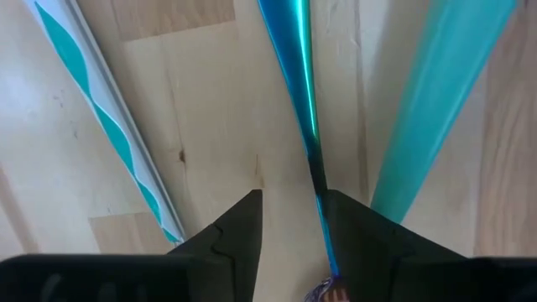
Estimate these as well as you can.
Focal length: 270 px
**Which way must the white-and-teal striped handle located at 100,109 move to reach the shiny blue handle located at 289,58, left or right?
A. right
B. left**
A. right

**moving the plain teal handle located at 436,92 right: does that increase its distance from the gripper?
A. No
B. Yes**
B. Yes

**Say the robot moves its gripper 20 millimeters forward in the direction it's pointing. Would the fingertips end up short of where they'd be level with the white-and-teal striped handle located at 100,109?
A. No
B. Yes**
A. No

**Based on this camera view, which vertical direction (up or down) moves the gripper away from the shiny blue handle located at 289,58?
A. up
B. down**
B. down

